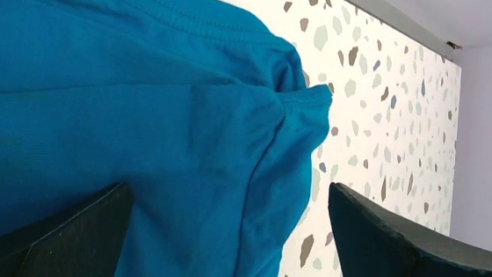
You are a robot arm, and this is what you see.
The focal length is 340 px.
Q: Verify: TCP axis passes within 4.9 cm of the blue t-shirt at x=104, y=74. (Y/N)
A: N
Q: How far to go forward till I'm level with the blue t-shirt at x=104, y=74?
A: about 27 mm
